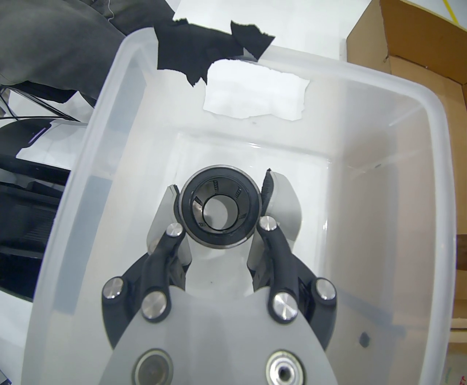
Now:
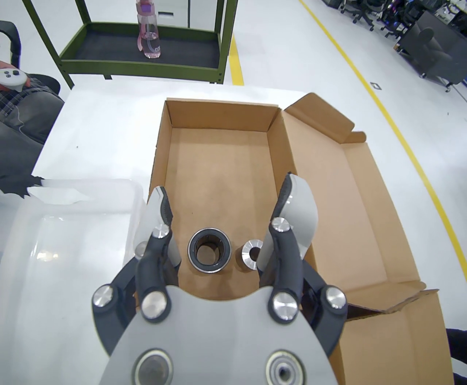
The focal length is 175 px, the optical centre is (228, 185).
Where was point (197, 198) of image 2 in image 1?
hidden
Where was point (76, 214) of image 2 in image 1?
[227, 138]
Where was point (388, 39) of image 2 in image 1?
out of view
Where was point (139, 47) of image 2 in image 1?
out of view
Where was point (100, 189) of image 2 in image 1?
[347, 96]
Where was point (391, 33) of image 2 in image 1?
out of view
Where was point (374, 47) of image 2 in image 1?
out of view
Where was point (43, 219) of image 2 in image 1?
[177, 136]
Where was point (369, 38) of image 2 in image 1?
out of view
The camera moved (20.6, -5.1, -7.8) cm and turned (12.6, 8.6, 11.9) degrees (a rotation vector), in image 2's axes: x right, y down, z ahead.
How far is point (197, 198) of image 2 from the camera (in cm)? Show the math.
Match in image 1: hidden, so can't triangulate
Depth: about 30.2 cm
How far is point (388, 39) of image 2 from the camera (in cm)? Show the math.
Match in image 1: out of view, so can't triangulate
Depth: about 261.8 cm
